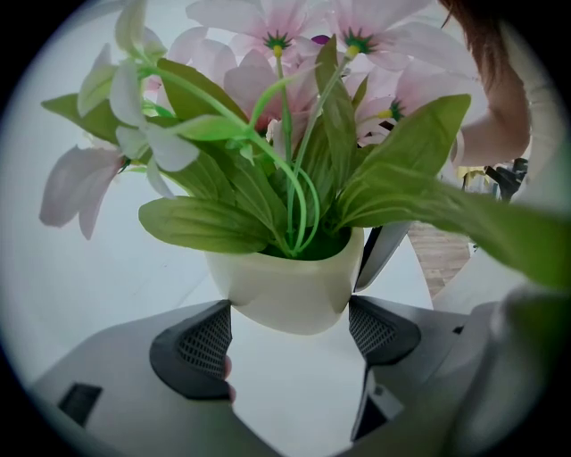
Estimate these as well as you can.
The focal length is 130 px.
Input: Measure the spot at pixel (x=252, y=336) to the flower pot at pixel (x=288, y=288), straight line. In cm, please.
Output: approx 22.9 cm
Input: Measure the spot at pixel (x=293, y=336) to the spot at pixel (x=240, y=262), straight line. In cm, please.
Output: approx 21.3 cm
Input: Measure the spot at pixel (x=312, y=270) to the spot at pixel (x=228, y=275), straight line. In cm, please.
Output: approx 4.8 cm
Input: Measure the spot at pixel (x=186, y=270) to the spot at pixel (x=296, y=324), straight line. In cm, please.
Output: approx 40.4 cm
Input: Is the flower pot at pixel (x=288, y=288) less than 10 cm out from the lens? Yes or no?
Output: Yes.
